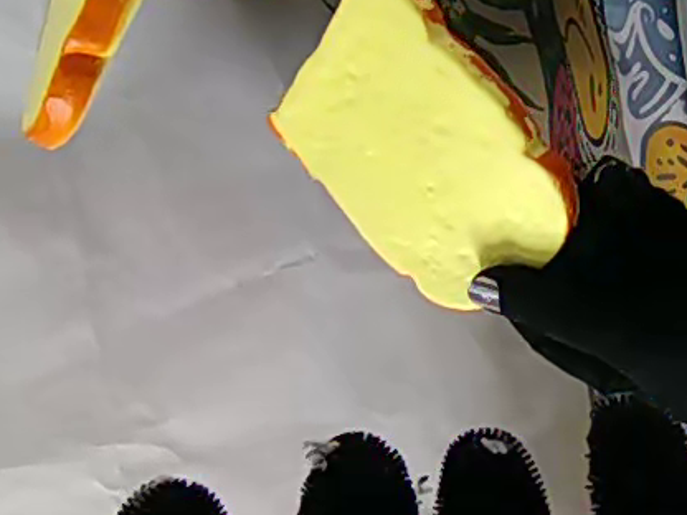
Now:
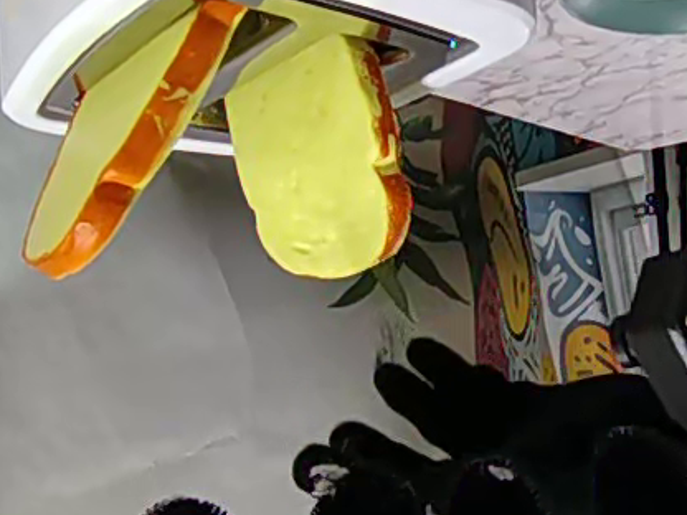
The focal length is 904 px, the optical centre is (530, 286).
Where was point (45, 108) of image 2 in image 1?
out of view
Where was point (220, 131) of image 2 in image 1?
out of view
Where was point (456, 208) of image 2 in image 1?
[527, 7]
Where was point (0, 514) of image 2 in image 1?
[100, 332]
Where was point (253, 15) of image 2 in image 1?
out of view
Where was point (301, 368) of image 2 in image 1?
hidden
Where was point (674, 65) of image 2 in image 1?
out of view
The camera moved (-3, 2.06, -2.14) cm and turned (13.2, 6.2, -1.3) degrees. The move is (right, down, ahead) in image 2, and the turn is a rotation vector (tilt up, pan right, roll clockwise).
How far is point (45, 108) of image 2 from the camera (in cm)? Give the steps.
Match in image 1: out of view, so can't triangulate
Depth: about 36.3 cm
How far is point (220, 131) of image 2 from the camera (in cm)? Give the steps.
Match in image 1: out of view, so can't triangulate
Depth: about 41.3 cm
